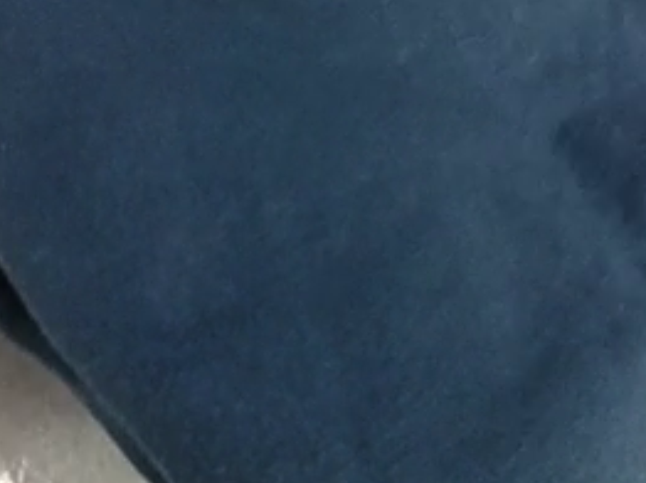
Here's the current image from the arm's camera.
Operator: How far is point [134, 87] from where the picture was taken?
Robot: I'd estimate 16.7 cm.
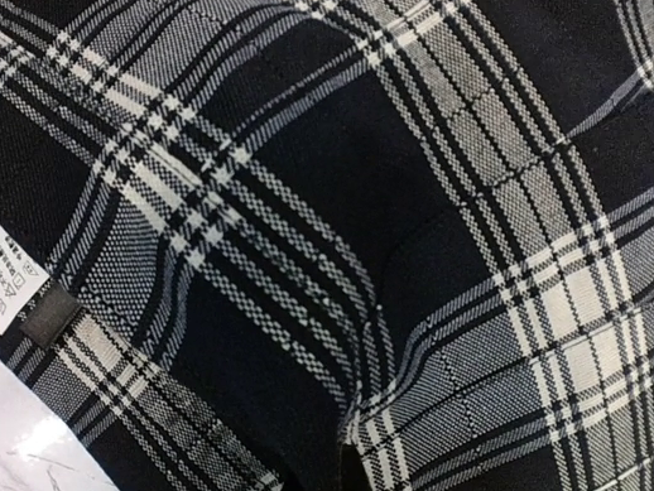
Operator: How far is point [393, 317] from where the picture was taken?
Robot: I'd estimate 11.3 cm.
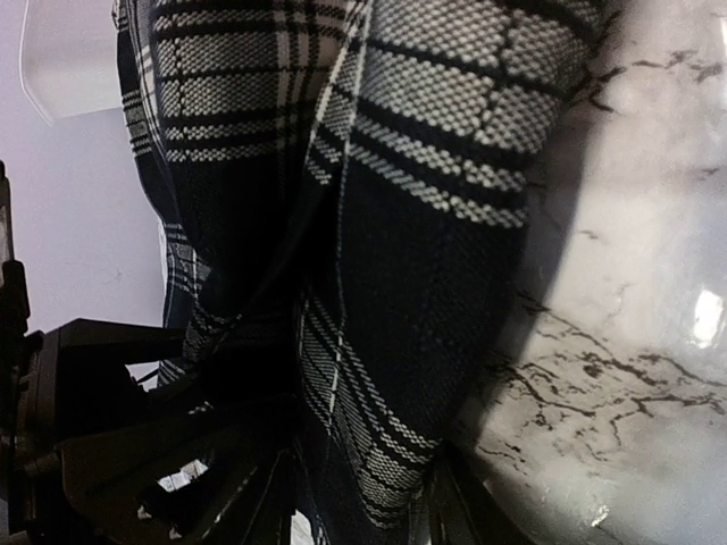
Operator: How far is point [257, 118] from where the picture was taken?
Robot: I'd estimate 7.4 cm.
